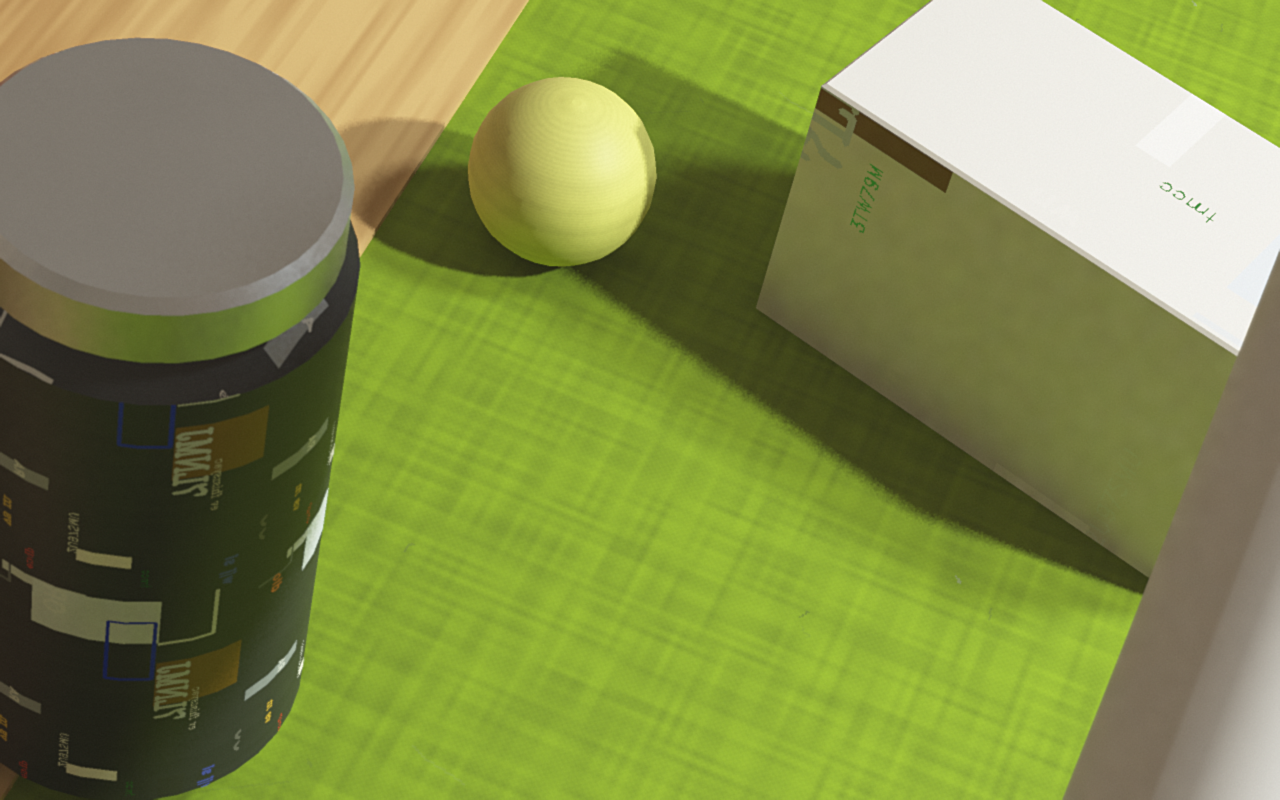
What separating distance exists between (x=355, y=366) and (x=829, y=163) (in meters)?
0.11

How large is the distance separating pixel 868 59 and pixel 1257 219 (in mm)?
90

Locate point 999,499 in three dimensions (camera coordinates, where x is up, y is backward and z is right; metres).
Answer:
(-0.022, -0.643, 0.080)

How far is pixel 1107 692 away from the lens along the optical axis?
328 millimetres

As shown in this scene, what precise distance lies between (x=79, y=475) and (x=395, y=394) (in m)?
0.16

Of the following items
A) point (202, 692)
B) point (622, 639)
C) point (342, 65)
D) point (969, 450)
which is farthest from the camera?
point (342, 65)

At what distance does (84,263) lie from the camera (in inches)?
17.71

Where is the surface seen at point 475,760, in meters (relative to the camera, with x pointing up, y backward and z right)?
(-0.071, -0.572, -0.033)

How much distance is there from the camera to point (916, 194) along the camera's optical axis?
616mm

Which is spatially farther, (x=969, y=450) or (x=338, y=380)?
(x=969, y=450)

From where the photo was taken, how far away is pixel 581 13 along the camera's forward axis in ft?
2.39

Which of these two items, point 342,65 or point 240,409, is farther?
point 342,65

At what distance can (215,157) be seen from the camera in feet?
1.54

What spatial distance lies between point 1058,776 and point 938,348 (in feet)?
0.33

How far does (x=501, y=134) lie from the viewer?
642 mm

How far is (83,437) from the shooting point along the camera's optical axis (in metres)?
0.47

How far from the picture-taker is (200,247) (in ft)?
1.50
